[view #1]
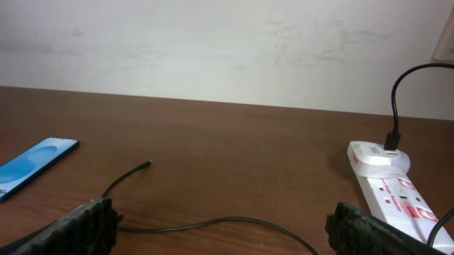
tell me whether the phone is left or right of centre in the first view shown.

Left.

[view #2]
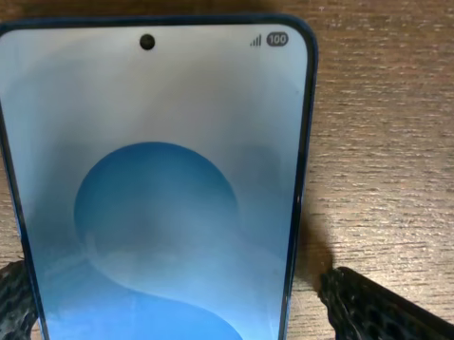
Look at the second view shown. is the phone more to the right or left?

Left.

